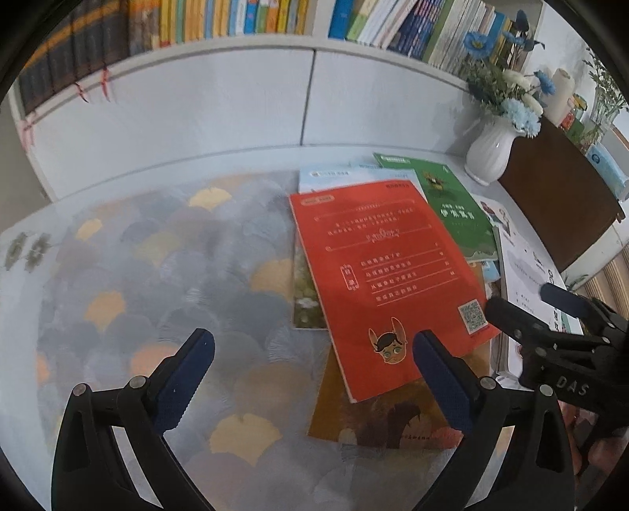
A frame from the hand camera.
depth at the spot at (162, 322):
0.182 metres.
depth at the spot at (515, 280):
0.247 metres.
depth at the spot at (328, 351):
0.193 metres.
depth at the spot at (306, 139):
0.361 metres.
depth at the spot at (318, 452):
0.145 metres.
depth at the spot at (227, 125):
0.296 metres.
